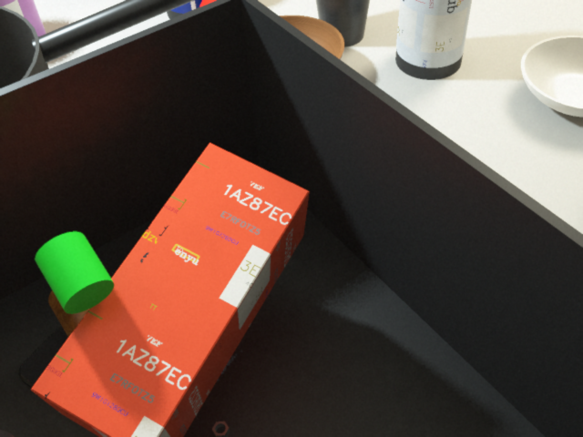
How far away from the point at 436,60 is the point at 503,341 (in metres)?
0.343

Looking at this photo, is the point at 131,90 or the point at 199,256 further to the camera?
the point at 131,90

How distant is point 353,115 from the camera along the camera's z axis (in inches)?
17.27

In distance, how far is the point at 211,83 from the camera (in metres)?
0.524

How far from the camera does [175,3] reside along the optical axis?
57.6cm

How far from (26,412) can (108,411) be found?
0.141 meters

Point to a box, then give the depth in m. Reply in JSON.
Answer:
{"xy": [178, 302], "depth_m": 0.383}

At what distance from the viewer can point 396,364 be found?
1.550 feet

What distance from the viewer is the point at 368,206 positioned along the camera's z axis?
0.481 meters

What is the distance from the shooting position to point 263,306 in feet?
1.674

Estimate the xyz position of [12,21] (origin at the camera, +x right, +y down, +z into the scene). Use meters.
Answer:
(-0.250, -0.176, 0.603)

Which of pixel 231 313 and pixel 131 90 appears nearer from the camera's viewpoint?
pixel 231 313

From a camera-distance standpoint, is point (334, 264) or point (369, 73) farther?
point (369, 73)

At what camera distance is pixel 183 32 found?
0.480m

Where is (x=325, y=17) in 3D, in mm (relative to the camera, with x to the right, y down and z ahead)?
(36, -212, 712)

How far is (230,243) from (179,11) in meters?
0.452

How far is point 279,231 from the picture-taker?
0.406 m

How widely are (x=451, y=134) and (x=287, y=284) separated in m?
0.229
